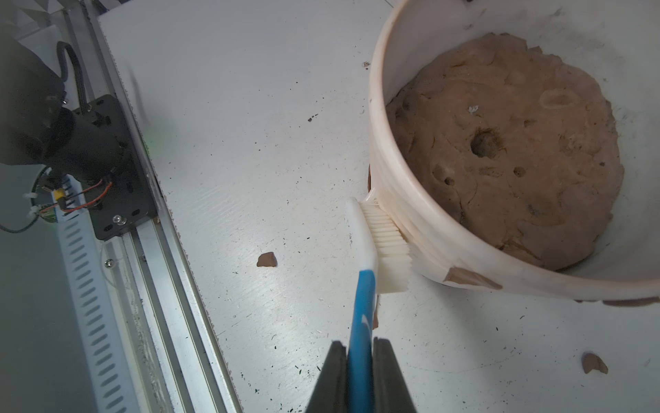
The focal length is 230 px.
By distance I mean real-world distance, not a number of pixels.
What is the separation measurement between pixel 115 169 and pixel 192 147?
0.285 ft

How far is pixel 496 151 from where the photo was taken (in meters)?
0.166

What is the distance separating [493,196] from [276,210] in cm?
22.1

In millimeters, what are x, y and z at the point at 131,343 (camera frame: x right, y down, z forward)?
(-230, 131, 250)

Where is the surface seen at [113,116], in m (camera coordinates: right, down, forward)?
(-0.305, -0.120, 0.307)

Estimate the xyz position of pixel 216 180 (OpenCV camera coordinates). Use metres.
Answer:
(-0.160, -0.039, 0.294)

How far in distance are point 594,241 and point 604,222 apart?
14mm

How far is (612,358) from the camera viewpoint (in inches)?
9.24

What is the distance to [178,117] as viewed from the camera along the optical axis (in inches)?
12.53

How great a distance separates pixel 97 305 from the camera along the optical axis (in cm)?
26.1

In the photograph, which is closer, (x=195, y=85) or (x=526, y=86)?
(x=526, y=86)

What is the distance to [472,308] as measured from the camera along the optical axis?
249mm

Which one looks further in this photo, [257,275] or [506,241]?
[257,275]

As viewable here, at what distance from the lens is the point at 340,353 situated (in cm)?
7.7

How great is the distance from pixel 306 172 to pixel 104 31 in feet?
1.296

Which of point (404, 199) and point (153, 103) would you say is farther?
point (153, 103)

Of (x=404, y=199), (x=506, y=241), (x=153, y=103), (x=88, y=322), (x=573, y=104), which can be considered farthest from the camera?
(x=153, y=103)

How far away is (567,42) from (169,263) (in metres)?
0.417

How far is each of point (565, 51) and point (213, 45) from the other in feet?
1.374

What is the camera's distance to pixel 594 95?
167mm

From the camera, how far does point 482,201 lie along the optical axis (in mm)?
152

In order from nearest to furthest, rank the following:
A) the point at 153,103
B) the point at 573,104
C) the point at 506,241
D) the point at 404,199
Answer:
the point at 404,199 < the point at 506,241 < the point at 573,104 < the point at 153,103

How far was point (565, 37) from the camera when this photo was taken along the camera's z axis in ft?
0.544
